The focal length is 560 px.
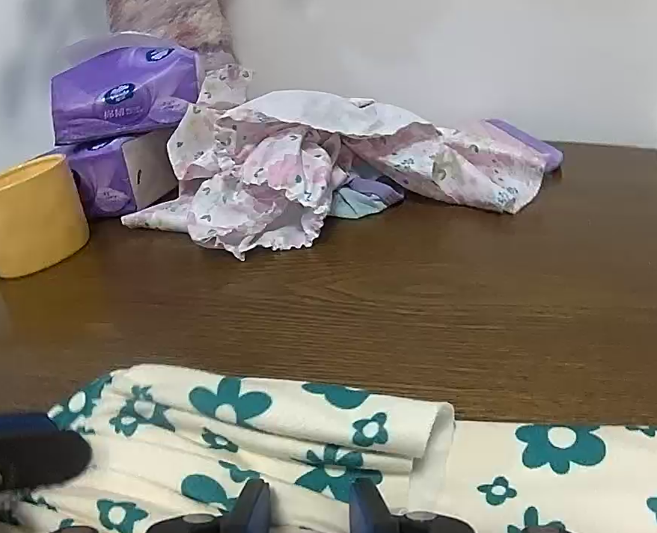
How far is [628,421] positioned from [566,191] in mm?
271

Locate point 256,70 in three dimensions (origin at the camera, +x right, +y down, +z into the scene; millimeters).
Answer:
(-85, -241, 651)

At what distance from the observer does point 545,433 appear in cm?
17.3

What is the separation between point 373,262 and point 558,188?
0.195 metres

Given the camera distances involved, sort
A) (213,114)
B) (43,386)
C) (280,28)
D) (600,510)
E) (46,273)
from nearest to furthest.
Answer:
(600,510) → (43,386) → (46,273) → (213,114) → (280,28)

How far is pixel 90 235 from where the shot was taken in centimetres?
47.0

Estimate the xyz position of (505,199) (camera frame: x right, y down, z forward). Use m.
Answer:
(0.124, -0.050, 0.380)

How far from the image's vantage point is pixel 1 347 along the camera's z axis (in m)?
0.309

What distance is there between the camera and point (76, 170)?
0.472 m

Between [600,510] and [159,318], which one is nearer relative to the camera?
[600,510]

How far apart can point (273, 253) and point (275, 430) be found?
215mm

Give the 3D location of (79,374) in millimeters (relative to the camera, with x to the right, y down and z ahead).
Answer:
(-130, 53, 267)

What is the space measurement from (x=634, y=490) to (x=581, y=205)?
0.957 feet

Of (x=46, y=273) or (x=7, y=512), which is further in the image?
(x=46, y=273)

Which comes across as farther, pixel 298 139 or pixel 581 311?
pixel 298 139

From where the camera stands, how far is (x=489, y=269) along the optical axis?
0.315 metres

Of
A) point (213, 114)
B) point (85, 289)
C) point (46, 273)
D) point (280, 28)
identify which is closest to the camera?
point (85, 289)

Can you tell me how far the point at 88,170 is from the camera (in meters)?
0.470

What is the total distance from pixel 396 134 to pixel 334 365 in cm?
20.8

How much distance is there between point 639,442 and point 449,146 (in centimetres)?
27.8

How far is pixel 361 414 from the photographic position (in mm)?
160

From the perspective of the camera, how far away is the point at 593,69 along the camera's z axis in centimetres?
53.7

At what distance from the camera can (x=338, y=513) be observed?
0.455 ft
